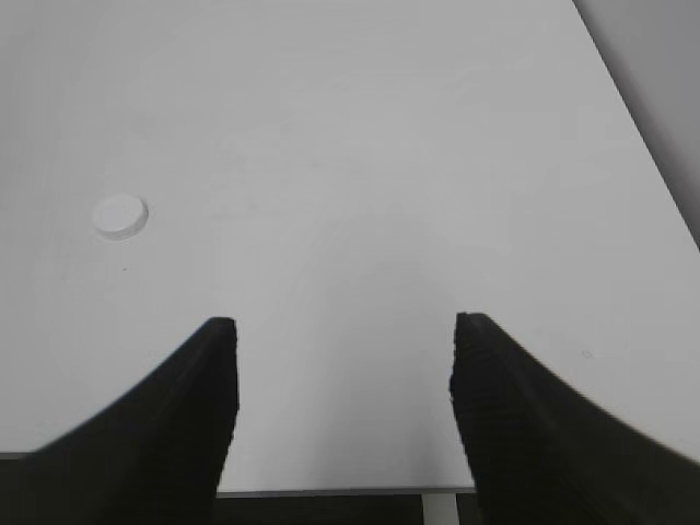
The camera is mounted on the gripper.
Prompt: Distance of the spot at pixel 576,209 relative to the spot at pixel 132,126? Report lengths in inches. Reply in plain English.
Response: distance from the spot at pixel 132,126 to the spot at pixel 576,209 is roughly 15.5 in

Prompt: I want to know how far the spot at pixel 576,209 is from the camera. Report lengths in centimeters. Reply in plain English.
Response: The spot at pixel 576,209 is at a depth of 44.5 cm.

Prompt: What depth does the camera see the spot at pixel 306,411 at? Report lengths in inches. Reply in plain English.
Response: Relative to the camera, the spot at pixel 306,411 sits at a depth of 13.6 in.

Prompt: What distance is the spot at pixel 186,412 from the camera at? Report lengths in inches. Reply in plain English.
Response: From the viewpoint of this photo, the spot at pixel 186,412 is 3.4 in away.

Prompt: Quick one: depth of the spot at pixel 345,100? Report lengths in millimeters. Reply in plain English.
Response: Looking through the camera, the spot at pixel 345,100 is about 517 mm away.

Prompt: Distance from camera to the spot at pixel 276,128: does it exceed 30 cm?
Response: yes

